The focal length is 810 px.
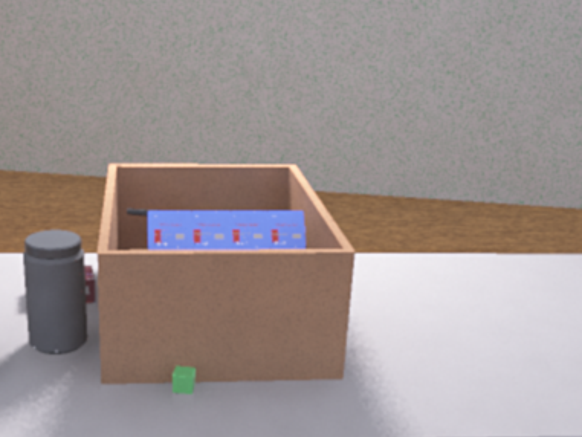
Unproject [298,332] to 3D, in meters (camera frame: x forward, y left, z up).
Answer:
(0.984, -0.009, -0.138)

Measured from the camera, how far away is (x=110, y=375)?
95.9cm

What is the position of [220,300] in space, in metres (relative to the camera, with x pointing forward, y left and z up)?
(0.952, 0.083, -0.097)

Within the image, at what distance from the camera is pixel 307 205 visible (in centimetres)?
118.0

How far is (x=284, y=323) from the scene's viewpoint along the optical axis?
0.976 meters

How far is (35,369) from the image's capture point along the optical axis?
98.5 cm

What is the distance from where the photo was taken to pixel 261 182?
1.323 metres

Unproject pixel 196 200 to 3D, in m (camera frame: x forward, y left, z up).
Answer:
(1.314, 0.154, 0.028)

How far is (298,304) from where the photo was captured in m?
0.972

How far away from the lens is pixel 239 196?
132.4cm

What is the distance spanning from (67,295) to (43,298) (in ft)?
0.100

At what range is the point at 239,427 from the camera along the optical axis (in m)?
0.895

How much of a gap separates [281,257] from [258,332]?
0.326ft

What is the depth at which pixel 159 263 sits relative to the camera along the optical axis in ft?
3.034

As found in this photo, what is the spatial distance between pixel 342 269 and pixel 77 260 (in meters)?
0.330
